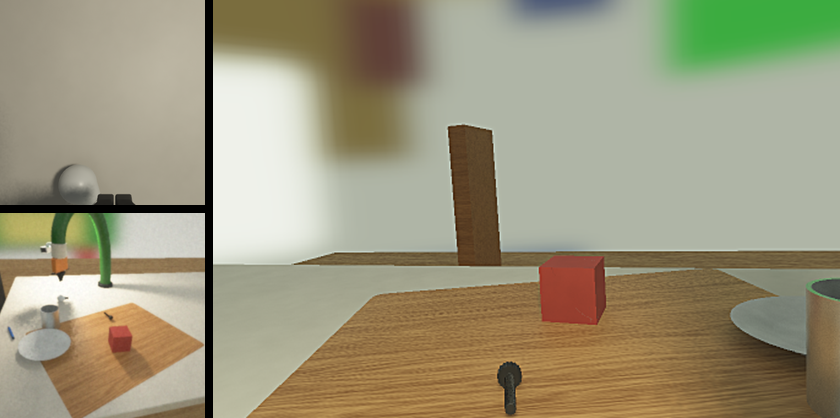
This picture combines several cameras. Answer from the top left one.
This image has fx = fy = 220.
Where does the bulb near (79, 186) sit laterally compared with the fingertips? 3.0 centimetres to the left
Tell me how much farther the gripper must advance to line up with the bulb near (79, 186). 5.4 centimetres
